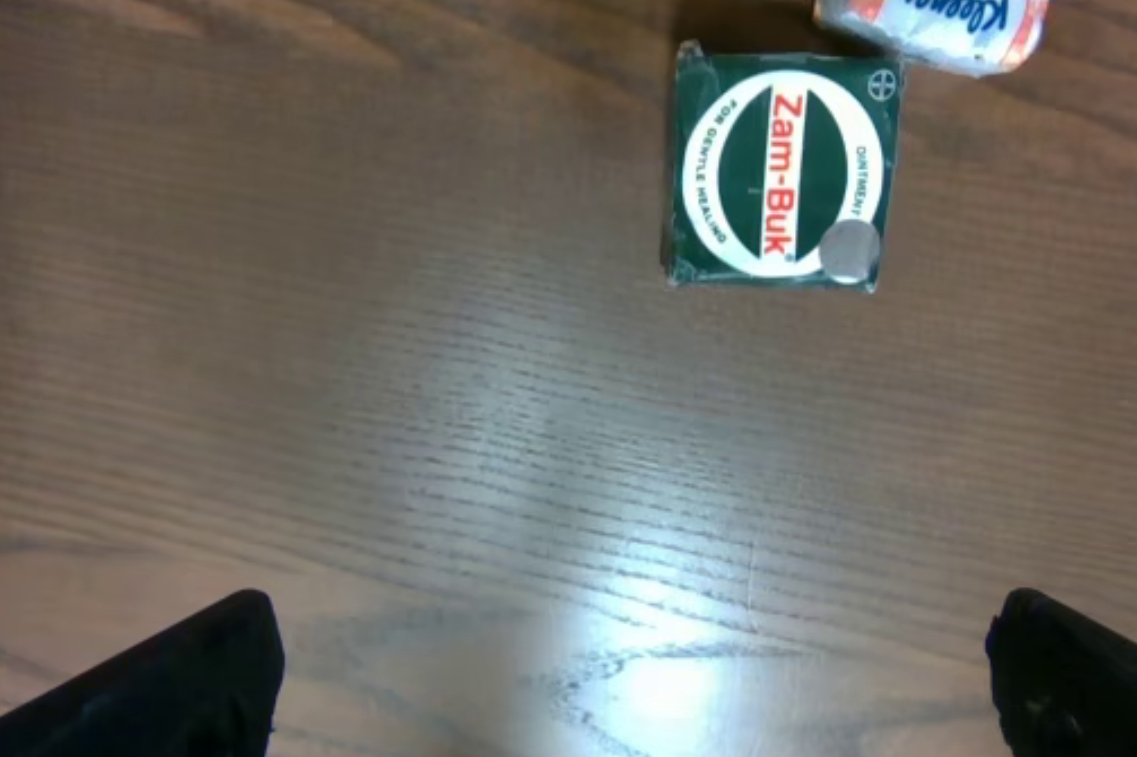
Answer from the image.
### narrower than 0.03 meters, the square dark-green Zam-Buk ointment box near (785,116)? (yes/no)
no

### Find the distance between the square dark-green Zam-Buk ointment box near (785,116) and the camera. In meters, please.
The depth is 0.197 meters.

